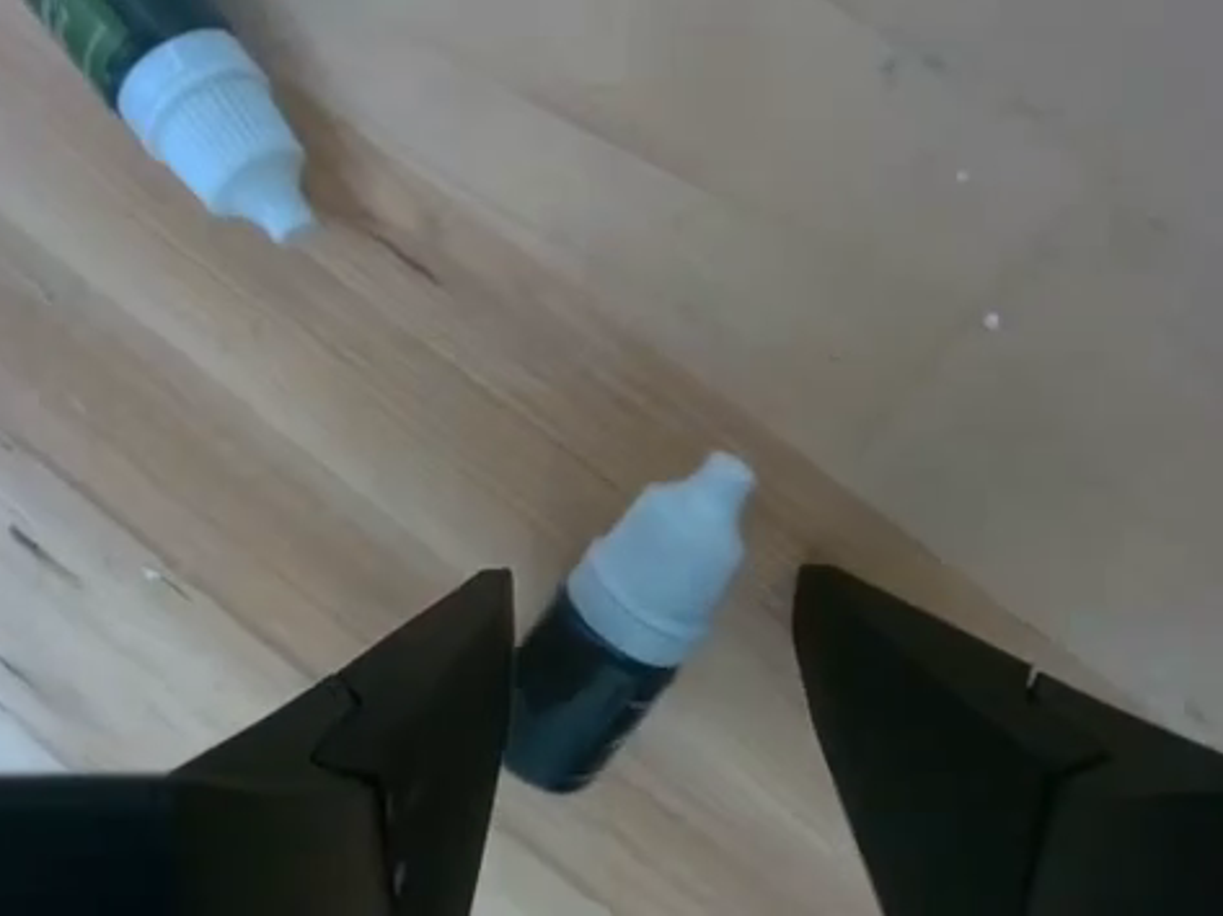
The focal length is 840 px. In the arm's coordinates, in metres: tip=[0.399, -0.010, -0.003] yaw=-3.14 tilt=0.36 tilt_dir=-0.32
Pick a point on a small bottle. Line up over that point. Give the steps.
Small bottle: at (603, 648)
Going straight down, the gripper lands at: (667, 604)
Offset right in the image ≈ -0.007 m
Offset up in the image ≈ -0.005 m
Image right, in the arm's axes = (cos(yaw), sin(yaw)) = (cos(-3.14), sin(-3.14)) = (-1.000, -0.002)
Image up, in the arm's axes = (-sin(yaw), cos(yaw)) = (0.002, -1.000)
Move = offset right * image right + offset up * image up = -0.007 * (-1.000, -0.002) + (-0.005) * (0.002, -1.000) = (0.007, 0.005) m
Target = tip + move = (0.399, -0.010) + (0.007, 0.005) = (0.406, -0.005) m
Distance to move = sqrt(0.007^2 + 0.005^2) = 0.009 m
Lined up before moving (within 0.02 m)? 0.009 < 0.02, so yes
